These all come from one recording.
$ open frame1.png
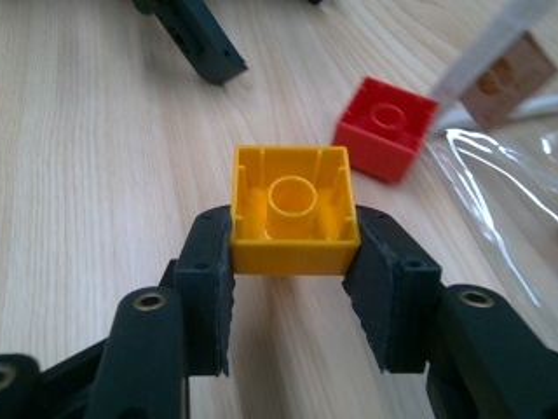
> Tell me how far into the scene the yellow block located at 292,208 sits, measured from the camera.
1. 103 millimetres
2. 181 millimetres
1
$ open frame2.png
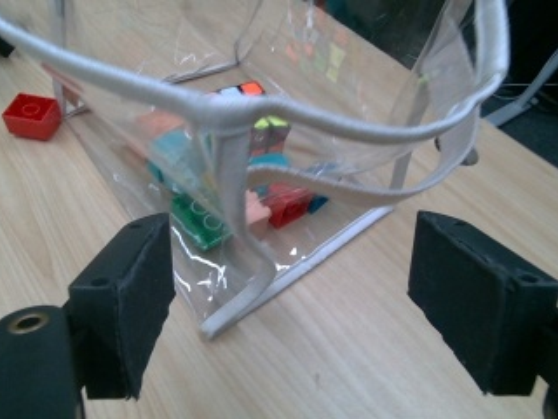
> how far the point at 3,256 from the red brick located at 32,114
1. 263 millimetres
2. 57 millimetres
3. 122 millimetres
3
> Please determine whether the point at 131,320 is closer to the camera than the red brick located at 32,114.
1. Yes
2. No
1
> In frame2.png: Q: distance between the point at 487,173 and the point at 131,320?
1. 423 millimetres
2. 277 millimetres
1
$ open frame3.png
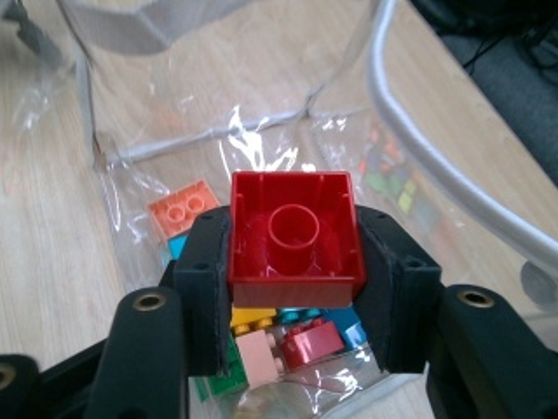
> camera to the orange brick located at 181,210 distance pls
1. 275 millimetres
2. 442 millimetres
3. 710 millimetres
1
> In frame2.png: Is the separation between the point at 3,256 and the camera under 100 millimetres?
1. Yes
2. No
2
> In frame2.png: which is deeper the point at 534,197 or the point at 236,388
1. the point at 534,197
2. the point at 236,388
1
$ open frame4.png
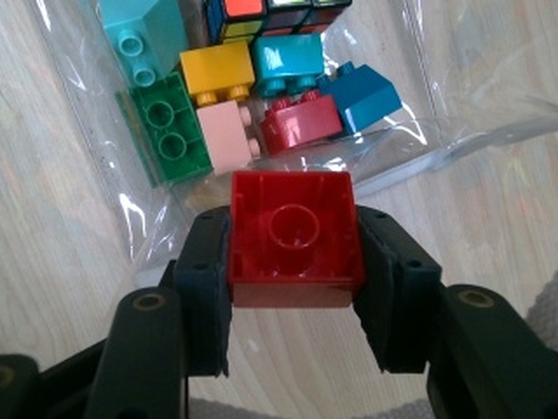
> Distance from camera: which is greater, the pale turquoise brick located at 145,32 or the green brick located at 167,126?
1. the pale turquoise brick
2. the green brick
2
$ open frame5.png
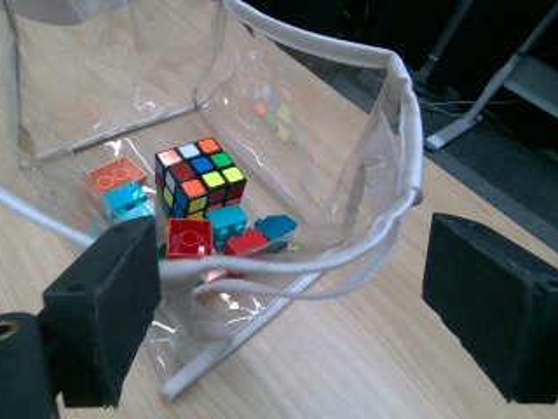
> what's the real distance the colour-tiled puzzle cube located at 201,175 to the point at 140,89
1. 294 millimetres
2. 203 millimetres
2
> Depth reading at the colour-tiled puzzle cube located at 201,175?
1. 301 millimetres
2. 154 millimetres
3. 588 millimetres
1
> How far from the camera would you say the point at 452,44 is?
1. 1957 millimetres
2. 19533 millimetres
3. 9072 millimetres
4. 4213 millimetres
1
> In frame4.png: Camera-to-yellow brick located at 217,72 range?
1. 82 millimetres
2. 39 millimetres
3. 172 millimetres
3
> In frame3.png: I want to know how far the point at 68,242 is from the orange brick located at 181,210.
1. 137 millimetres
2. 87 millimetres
2
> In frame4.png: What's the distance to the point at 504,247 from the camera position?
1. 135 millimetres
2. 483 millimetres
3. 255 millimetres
3
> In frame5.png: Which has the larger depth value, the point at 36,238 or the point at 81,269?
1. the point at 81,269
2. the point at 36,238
2
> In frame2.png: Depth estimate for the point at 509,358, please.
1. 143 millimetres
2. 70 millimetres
2
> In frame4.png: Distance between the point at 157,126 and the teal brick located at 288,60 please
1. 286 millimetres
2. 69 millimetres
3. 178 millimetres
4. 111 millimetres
2
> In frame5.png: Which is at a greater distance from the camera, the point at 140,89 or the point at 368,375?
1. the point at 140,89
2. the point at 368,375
1
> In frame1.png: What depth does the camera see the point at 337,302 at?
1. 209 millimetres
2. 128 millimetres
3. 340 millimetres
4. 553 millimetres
2
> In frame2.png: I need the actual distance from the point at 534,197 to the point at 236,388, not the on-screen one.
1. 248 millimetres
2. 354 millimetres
2
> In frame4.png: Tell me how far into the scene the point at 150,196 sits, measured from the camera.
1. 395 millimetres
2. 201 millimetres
2
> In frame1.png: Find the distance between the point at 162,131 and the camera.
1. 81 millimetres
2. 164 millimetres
2
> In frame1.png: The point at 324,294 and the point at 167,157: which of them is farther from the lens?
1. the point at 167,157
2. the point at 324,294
1
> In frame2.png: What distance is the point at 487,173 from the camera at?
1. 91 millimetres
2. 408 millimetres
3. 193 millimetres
2
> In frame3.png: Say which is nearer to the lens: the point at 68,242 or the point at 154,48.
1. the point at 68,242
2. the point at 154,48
2
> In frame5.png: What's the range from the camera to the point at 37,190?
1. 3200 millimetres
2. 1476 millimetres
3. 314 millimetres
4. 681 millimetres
3
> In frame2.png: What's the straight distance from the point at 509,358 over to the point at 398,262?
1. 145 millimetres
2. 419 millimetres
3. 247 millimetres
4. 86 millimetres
3
